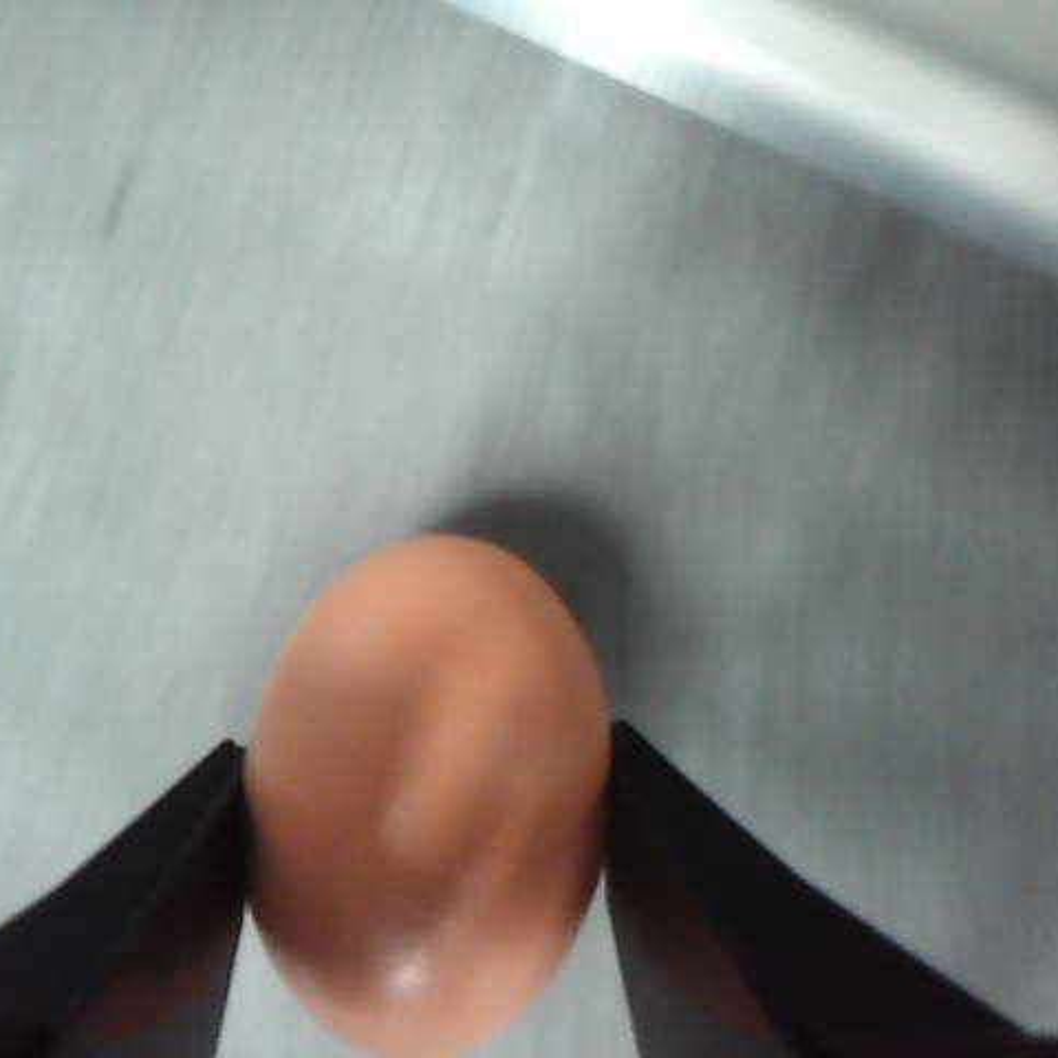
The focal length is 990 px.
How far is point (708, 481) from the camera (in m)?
0.135
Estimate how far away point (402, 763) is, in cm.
9.5
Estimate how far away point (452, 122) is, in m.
0.140
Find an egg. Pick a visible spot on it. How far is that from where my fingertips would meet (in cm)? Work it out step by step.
Where the fingertips would meet: at (428, 764), depth ≈ 12.3 cm
Egg: at (430, 743), depth ≈ 9.5 cm
Ahead = object depth - fingertip depth = 9.5 - 12.3 = -2.8 cm
Right of the fingertips ≈ 0.0 cm
Down from the fingertips ≈ -0.9 cm
Total distance = sqrt(ahead^2 + right^2 + down^2) = sqrt((-2.8)^2 + 0.0^2 + (-0.9)^2) = 2.9 cm
